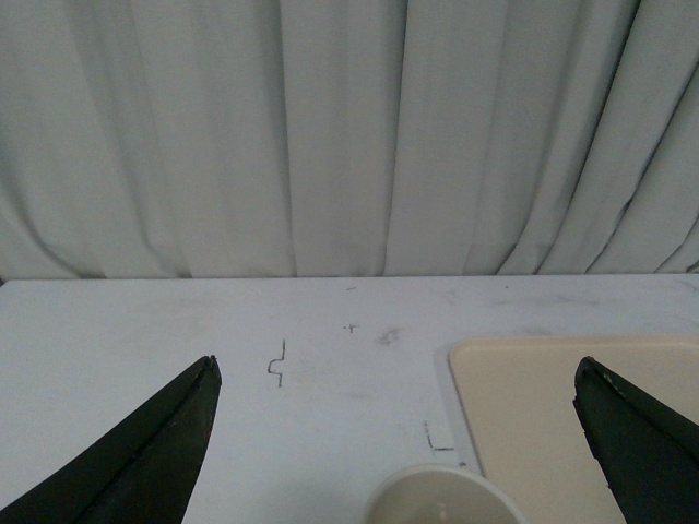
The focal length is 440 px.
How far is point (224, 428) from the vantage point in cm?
39.4

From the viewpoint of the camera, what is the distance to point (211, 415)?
0.096 m

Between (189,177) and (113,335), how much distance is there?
0.204m

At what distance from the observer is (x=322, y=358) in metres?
0.472

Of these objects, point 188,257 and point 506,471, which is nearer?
point 506,471

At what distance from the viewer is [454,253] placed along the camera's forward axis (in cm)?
58.5

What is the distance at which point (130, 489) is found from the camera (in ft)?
0.219

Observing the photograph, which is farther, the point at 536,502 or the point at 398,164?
the point at 398,164

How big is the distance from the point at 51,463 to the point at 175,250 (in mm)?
284

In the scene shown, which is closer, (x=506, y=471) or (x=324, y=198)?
(x=506, y=471)

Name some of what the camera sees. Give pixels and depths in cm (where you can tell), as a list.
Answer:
- mug (441, 498): 26.9 cm
- plate (546, 414)

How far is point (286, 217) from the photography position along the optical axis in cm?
54.3

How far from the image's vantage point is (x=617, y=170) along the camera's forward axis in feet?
1.671

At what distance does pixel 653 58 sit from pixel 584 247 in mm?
236

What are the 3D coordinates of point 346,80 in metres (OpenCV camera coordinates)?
(-0.002, -0.192, 0.443)

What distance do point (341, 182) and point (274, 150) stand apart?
0.084m

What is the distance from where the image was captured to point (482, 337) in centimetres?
48.4

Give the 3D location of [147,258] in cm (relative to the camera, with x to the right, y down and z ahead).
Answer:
(-26.7, -1.4, 57.7)
